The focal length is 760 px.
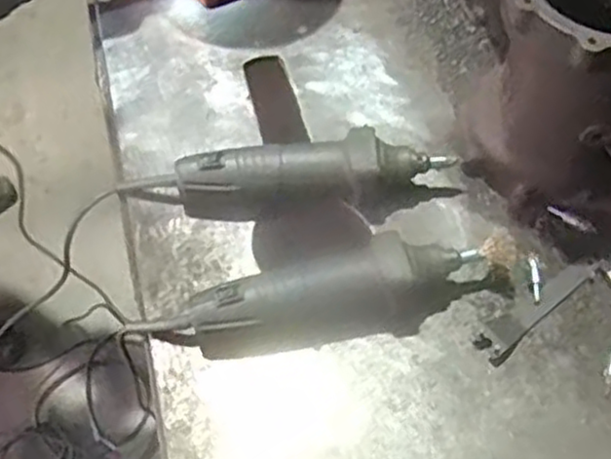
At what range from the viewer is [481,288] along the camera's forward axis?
2.404ft

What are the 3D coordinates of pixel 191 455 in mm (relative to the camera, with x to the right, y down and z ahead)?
(-98, 195, 655)

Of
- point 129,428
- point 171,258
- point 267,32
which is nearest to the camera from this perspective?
point 171,258

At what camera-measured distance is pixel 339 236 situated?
30.24 inches

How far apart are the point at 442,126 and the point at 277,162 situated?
21.2cm

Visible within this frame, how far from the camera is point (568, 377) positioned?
2.271ft

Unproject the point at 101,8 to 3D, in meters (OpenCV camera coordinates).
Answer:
(-0.252, -0.274, 0.946)

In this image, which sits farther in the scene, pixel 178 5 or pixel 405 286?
pixel 178 5

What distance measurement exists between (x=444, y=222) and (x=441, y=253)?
0.067 m

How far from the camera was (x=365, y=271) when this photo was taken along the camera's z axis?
686 millimetres

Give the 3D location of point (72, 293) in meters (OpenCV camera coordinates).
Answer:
(-0.448, 0.124, 1.467)

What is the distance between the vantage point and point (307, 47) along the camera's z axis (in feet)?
2.950

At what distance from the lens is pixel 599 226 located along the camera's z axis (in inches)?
30.01

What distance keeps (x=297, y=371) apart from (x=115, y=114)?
36.2cm

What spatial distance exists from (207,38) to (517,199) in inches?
16.18

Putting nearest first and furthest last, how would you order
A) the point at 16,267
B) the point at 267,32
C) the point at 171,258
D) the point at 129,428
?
the point at 171,258
the point at 267,32
the point at 129,428
the point at 16,267

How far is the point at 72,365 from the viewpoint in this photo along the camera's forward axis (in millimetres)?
1421

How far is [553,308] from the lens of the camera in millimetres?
725

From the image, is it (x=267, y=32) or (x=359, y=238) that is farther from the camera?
(x=267, y=32)

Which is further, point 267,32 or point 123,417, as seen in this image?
point 123,417

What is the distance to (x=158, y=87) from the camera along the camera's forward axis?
87.3 cm

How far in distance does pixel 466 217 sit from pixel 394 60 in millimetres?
227

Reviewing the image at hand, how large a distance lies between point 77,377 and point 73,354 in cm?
4.4
